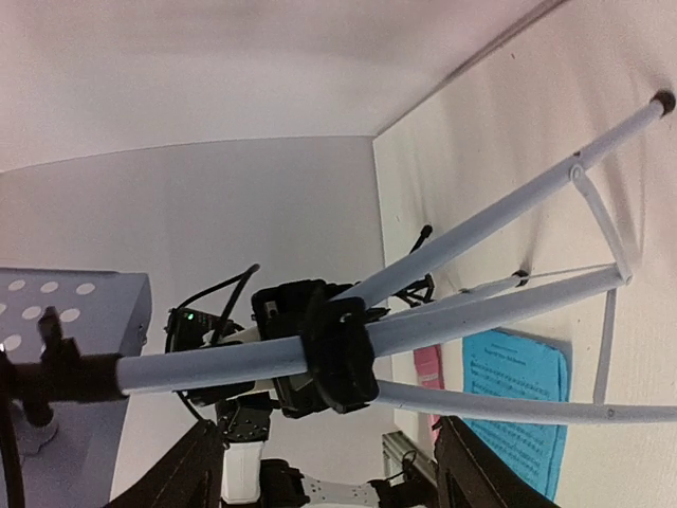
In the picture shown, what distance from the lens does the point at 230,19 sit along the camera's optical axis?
1.096 feet

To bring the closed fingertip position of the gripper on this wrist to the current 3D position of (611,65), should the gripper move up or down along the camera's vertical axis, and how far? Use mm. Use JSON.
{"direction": "up", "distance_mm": 231}

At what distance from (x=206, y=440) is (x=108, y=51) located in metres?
0.453

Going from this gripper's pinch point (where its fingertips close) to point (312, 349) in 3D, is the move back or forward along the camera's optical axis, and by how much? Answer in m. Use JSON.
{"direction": "forward", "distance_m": 0.064}

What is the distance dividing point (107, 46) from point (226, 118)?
0.317 metres

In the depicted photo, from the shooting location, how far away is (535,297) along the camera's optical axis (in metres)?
0.203

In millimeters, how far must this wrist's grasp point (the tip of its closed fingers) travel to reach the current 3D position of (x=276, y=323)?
161

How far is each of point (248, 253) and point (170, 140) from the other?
0.981ft

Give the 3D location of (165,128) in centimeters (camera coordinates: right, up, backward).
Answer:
(-32.3, 24.6, -63.0)

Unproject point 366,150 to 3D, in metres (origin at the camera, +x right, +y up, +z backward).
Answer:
(0.084, 0.248, -0.841)

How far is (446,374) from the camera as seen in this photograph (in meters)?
0.603

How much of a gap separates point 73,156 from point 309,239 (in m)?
0.584

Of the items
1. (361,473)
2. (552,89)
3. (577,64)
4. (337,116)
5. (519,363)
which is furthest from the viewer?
(361,473)

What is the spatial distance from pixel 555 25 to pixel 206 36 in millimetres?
396

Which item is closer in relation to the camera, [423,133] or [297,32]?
[297,32]

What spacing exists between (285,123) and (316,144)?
0.128 metres

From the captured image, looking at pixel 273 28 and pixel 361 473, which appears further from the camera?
pixel 361 473

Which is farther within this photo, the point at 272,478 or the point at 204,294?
the point at 204,294

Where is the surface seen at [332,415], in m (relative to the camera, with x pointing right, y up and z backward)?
(0.003, -0.391, -0.829)

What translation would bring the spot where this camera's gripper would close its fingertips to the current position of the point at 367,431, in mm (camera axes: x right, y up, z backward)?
(93, -397, -758)

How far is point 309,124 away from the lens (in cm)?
72.0

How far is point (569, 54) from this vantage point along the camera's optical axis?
0.929 ft

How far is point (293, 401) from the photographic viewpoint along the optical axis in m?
0.241

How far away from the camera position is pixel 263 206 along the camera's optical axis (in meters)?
0.782

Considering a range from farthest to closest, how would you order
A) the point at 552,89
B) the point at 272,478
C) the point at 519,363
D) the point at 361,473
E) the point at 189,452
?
1. the point at 361,473
2. the point at 272,478
3. the point at 519,363
4. the point at 552,89
5. the point at 189,452

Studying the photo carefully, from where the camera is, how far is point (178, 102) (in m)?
0.528

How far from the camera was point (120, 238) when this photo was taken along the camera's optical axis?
702 millimetres
